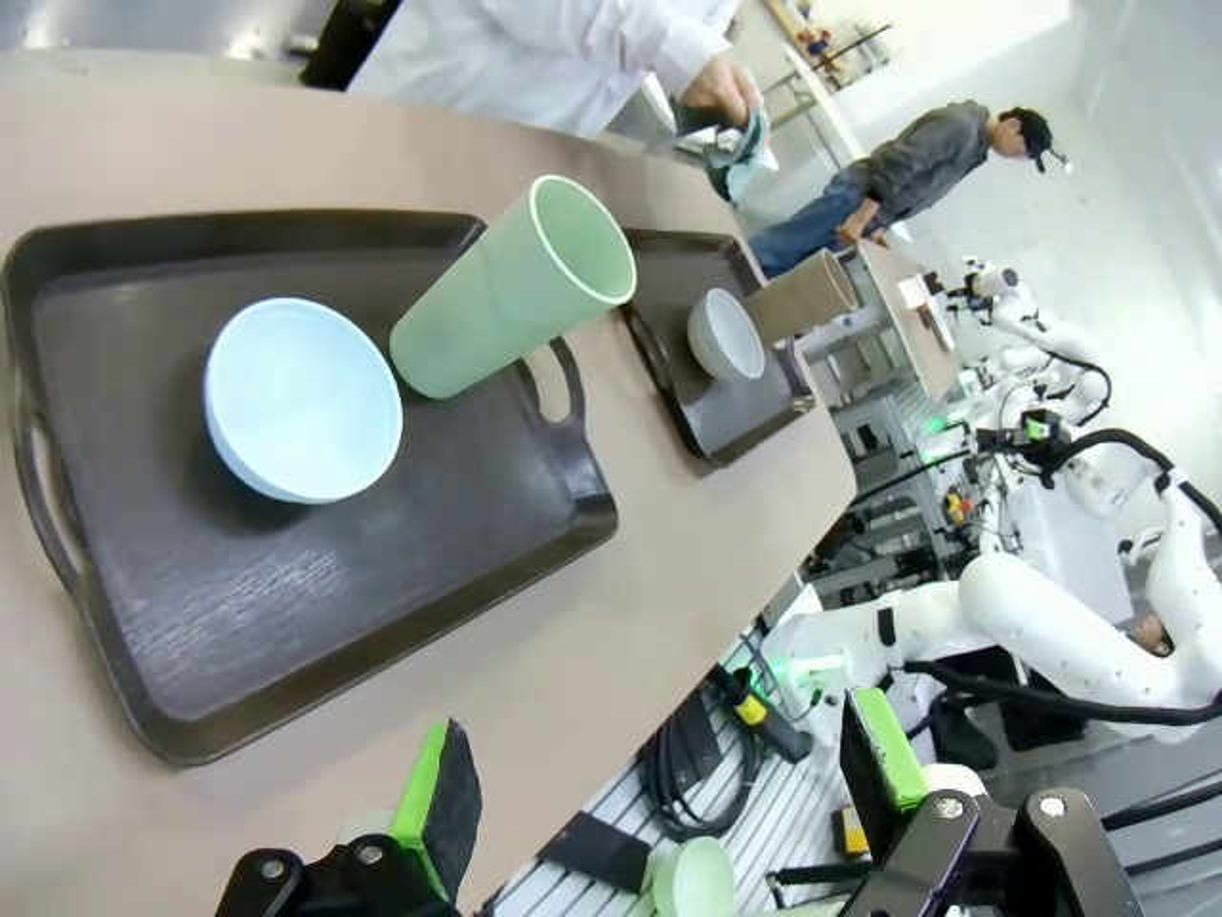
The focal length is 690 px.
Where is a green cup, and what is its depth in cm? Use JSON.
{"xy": [548, 266], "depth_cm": 39.1}
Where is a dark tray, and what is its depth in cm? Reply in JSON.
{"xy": [235, 606], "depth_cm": 32.7}
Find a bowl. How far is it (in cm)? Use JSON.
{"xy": [722, 339], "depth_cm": 85.5}
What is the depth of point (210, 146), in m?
0.400
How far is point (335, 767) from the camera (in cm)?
34.8
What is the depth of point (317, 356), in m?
0.382
